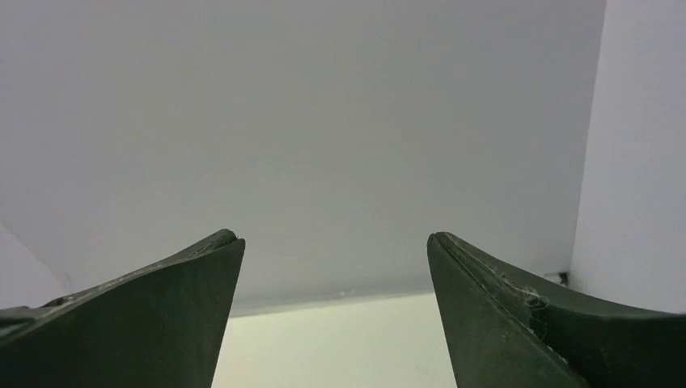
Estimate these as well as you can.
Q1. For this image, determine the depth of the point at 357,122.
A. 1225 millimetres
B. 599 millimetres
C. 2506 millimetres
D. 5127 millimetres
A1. B

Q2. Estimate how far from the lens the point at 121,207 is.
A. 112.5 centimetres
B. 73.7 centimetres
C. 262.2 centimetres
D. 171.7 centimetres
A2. B

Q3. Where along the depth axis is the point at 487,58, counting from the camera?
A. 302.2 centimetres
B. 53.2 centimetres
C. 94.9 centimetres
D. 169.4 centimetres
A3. B

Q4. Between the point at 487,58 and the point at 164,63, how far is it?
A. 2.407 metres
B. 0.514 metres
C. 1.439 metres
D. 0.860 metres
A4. B

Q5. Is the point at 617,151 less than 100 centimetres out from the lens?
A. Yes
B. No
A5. A

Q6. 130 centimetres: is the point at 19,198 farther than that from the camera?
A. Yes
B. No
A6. B

